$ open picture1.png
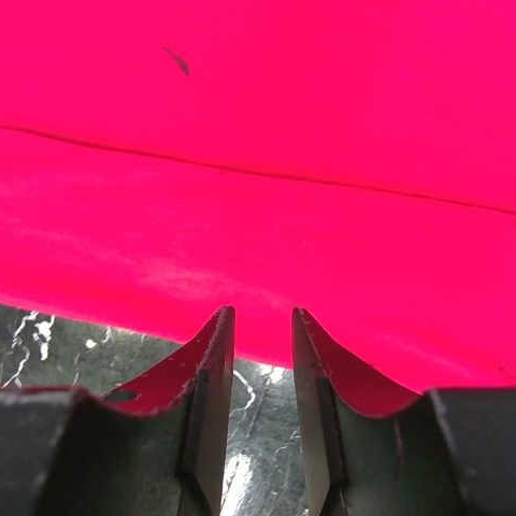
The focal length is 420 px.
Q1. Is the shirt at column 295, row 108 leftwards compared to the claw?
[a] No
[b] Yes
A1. a

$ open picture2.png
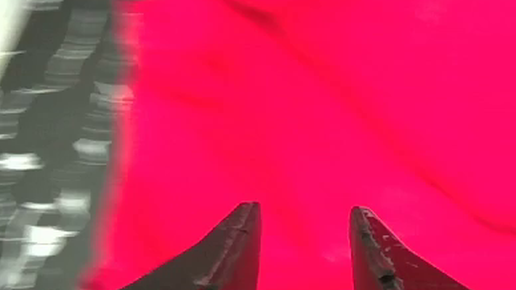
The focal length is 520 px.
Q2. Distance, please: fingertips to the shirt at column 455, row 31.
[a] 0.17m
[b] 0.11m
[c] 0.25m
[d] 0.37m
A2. a

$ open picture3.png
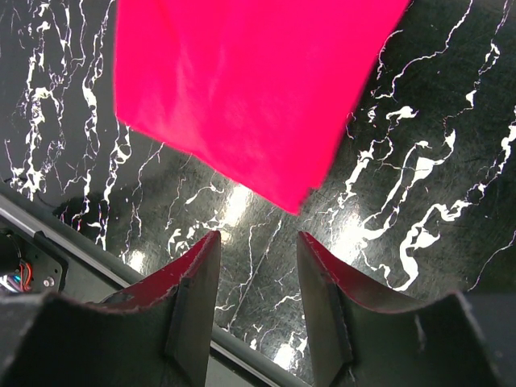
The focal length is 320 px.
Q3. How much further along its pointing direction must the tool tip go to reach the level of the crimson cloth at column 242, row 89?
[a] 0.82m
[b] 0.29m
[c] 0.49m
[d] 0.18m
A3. d

